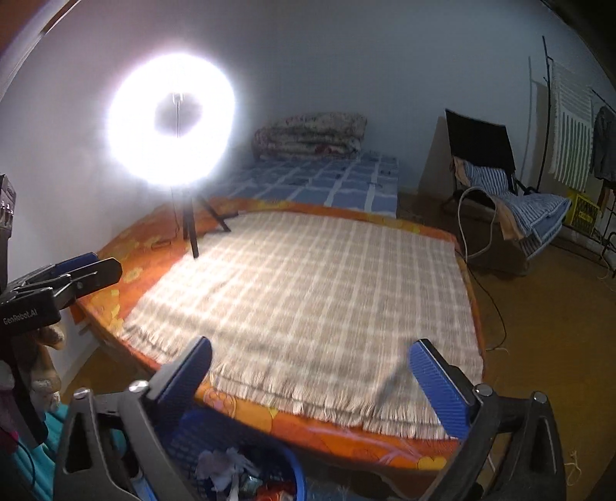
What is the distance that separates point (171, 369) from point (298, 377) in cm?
25.6

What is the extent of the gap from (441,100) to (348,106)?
0.745 meters

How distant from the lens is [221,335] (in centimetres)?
35.5

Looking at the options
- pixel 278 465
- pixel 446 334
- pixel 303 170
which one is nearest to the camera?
pixel 446 334

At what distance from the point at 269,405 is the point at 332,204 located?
2.272ft

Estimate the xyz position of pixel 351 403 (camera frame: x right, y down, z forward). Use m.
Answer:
(0.054, 0.178, 0.270)

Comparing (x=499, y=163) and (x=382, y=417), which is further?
(x=499, y=163)

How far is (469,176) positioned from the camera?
96.7 centimetres

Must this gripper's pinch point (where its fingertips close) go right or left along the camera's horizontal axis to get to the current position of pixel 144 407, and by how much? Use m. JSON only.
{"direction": "left", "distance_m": 0.057}

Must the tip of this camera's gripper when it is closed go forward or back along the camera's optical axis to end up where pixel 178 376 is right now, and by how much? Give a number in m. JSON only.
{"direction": "back", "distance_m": 0.055}

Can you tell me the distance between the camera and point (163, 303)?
40.7 centimetres

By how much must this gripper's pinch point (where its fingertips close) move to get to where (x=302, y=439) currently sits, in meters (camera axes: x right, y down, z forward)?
(-0.011, 0.174, 0.107)

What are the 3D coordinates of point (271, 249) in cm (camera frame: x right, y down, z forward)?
(-9.0, -4.3, 54.7)

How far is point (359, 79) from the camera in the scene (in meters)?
1.357

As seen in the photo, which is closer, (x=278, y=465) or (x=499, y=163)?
(x=278, y=465)

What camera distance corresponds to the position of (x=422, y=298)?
0.418 metres

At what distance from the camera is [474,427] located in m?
0.046

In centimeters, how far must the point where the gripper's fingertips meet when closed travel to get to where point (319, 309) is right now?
27.2

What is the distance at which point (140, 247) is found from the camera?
2.026ft

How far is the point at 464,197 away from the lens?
2.709 feet

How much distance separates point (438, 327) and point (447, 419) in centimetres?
34.4

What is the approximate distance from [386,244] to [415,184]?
1.499 meters

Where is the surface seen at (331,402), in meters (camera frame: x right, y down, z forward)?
(0.028, 0.176, 0.273)

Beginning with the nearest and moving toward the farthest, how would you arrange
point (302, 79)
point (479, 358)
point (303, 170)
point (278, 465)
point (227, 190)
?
point (479, 358) → point (278, 465) → point (227, 190) → point (303, 170) → point (302, 79)

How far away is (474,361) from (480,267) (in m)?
0.960

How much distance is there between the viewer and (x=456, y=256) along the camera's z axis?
52.8 cm
